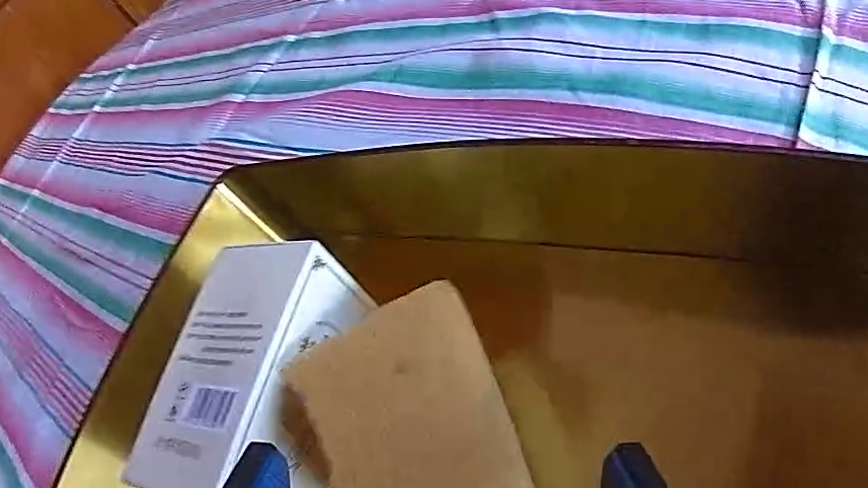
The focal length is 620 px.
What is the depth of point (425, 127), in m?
0.289
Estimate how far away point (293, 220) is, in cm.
27.7
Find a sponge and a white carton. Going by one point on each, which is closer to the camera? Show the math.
Sponge: pixel (403, 404), depth ≈ 15.5 cm
White carton: pixel (267, 299), depth ≈ 19.6 cm
Compare the depths: 15.5 < 19.6
Closer to the camera: sponge
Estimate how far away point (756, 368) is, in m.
0.164
